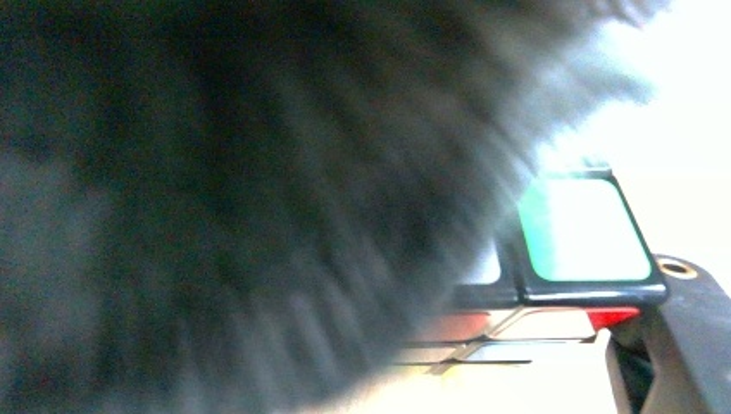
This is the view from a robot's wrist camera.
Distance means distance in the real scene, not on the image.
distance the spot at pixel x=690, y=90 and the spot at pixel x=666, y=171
approx. 4.3 cm

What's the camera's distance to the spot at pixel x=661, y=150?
approx. 15.1 cm

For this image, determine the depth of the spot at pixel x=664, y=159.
approx. 14.9 cm

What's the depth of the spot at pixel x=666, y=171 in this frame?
approx. 14.7 cm

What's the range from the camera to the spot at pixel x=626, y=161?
approx. 15.1 cm

